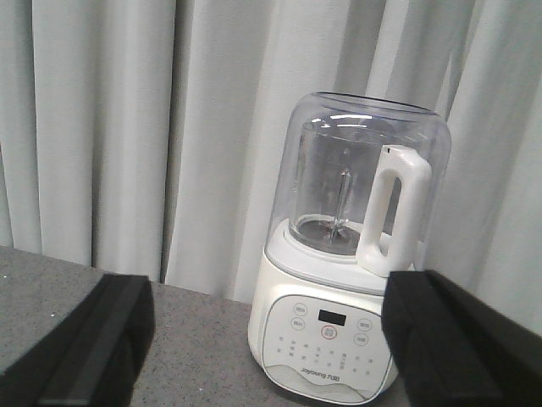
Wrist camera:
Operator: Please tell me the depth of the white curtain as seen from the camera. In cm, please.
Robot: 65
